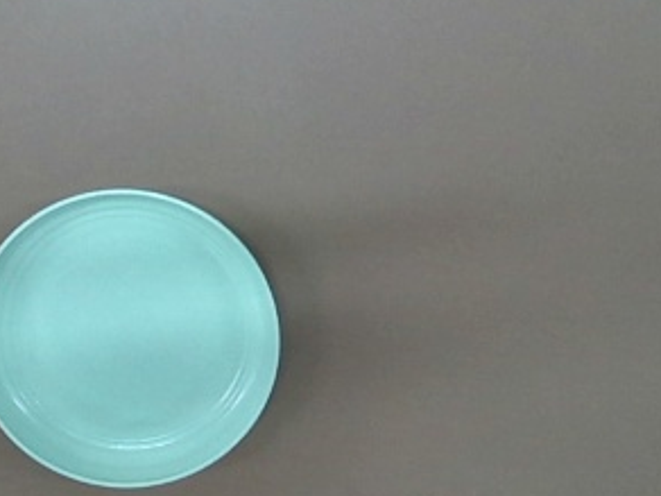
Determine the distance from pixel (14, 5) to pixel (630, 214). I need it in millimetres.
418
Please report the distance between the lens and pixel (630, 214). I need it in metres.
0.601
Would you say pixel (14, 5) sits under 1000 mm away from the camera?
yes
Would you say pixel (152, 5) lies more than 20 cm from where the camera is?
yes
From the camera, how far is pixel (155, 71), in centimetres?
54.0
